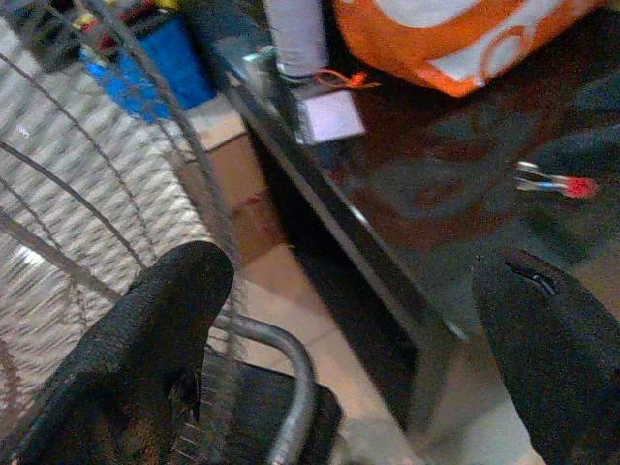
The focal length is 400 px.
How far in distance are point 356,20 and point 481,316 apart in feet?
1.323

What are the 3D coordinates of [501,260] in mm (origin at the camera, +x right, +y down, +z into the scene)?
(43, 6, 88)

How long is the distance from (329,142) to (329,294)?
1.801 feet

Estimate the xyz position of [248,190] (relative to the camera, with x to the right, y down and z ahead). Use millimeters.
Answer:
(-143, -99, 891)

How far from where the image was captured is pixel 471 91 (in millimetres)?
383

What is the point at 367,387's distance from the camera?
2.595 feet

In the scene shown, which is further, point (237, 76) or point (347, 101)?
point (237, 76)

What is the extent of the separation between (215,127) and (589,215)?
2.267ft

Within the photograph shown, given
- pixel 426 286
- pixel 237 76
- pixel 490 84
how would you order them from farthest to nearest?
pixel 237 76 → pixel 490 84 → pixel 426 286

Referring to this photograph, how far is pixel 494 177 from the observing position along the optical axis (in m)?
0.324

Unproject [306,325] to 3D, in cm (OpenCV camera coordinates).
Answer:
(-1.1, 20.6, 87.3)

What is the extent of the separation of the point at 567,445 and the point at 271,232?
96.5 centimetres

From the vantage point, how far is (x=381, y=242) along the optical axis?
0.337 m

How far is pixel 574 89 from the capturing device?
0.359m

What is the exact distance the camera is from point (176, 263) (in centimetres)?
8.1

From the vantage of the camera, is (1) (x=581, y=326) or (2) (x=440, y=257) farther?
(2) (x=440, y=257)

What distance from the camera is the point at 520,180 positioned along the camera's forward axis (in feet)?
1.036

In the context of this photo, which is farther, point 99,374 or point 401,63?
point 401,63

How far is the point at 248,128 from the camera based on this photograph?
771mm

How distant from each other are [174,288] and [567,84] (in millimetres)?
424

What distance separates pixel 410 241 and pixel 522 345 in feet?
0.804

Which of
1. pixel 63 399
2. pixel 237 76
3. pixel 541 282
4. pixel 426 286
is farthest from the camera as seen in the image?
pixel 237 76

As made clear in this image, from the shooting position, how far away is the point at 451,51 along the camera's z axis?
0.375 metres
